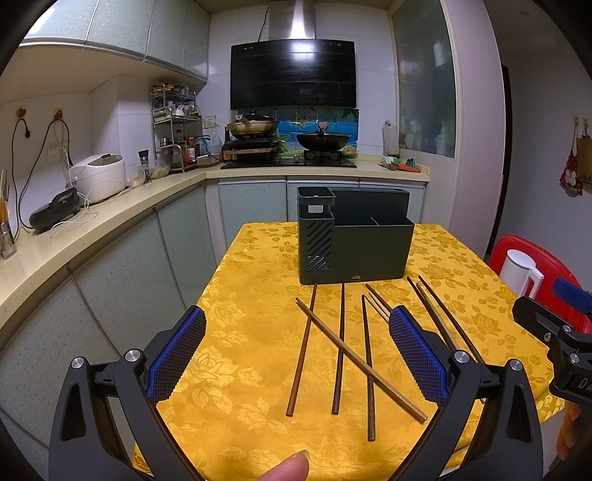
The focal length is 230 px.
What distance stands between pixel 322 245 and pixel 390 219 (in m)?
0.145

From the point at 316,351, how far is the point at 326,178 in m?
0.951

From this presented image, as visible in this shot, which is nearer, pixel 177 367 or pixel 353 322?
pixel 177 367

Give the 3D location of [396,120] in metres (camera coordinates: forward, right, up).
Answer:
(1.369, 0.740, 0.916)

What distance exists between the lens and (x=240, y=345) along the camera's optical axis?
0.947 ft

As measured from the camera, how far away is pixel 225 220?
1.223m

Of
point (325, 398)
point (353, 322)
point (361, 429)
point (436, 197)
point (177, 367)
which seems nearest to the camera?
point (177, 367)

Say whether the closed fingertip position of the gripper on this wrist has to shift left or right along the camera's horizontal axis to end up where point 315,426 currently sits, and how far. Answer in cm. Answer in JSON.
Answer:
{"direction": "right", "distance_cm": 2.1}

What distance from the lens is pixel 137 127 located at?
0.927m

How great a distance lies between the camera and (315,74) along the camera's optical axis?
1.180 meters

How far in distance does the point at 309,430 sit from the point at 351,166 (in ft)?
3.840

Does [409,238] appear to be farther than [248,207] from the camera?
No

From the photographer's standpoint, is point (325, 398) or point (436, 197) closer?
point (325, 398)

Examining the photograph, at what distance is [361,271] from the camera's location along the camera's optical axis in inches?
16.02

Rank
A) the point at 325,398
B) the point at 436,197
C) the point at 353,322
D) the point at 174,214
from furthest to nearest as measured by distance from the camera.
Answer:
the point at 436,197 > the point at 174,214 > the point at 353,322 > the point at 325,398

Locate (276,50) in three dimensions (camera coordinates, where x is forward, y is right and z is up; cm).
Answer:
(110.4, -12.3, 129.7)

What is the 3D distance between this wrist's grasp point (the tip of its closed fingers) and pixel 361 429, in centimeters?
17.7

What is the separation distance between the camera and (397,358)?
25.5cm

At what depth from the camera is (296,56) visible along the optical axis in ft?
3.674

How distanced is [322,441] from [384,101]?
180.8 centimetres

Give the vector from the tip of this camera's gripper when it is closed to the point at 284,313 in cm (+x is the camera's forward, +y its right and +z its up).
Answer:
(21.8, -1.7, -7.1)

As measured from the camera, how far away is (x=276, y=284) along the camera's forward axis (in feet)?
1.378

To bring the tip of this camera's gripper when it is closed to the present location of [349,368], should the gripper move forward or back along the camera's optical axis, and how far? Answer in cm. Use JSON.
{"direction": "forward", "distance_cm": 12.0}

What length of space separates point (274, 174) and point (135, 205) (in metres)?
0.685

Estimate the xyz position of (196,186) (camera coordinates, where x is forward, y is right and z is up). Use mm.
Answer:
(1049, -500, 300)

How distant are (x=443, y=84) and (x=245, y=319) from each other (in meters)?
1.237

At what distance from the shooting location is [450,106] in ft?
2.324
